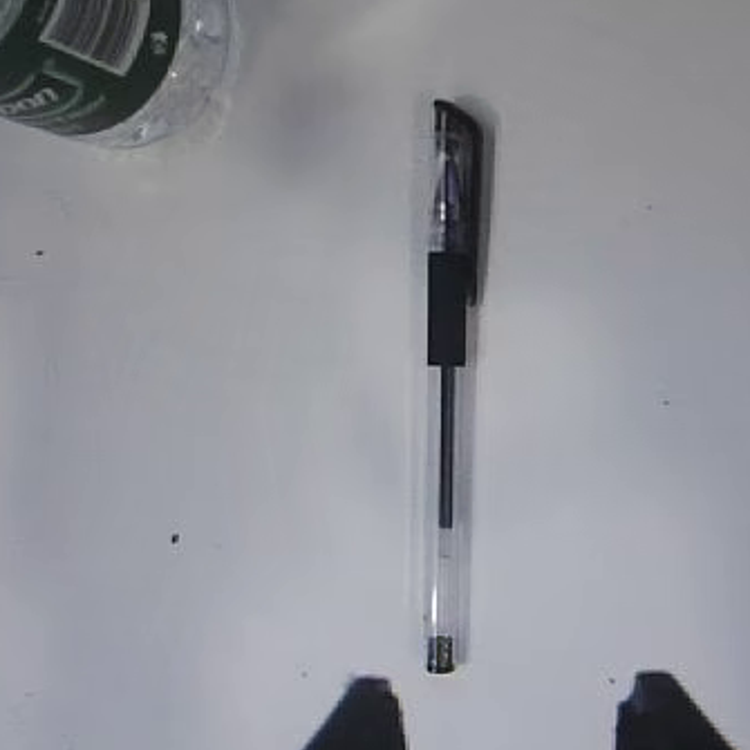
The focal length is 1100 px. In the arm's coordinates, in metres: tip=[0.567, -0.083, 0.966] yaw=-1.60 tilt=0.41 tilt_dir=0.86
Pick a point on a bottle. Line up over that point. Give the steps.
Bottle: at (97, 61)
Spot straight below the gripper: (700, 468)
Gap right in the picture ≈ -0.139 m
Gap up in the picture ≈ 0.098 m
Picture right, in the arm's axes = (cos(yaw), sin(yaw)) = (cos(-1.60), sin(-1.60)) = (-0.029, -1.000)
Picture up, in the arm's axes = (-sin(yaw), cos(yaw)) = (1.000, -0.029)
Move = gap right * picture right + gap up * picture up = -0.139 * (-0.029, -1.000) + 0.098 * (1.000, -0.029) = (0.102, 0.136) m
New position = tip + move = (0.567, -0.083) + (0.102, 0.136) = (0.669, 0.053) m
Length of the move = sqrt(0.102^2 + 0.136^2) = 0.170 m
Already lined up (within 0.02 m)? 0.170 >= 0.02, so no
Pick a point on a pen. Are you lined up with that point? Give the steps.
Pen: at (455, 133)
Spot straight below the gripper: (700, 468)
Gap right in the picture ≈ -0.066 m
Gap up in the picture ≈ 0.085 m
Picture right, in the arm's axes = (cos(yaw), sin(yaw)) = (cos(-1.60), sin(-1.60)) = (-0.029, -1.000)
Picture up, in the arm's axes = (-sin(yaw), cos(yaw)) = (1.000, -0.029)
Move = gap right * picture right + gap up * picture up = -0.066 * (-0.029, -1.000) + 0.085 * (1.000, -0.029) = (0.087, 0.064) m
New position = tip + move = (0.567, -0.083) + (0.087, 0.064) = (0.654, -0.019) m
Length of the move = sqrt(0.087^2 + 0.064^2) = 0.108 m
Lined up (within 0.02 m)? 0.108 >= 0.02, so no
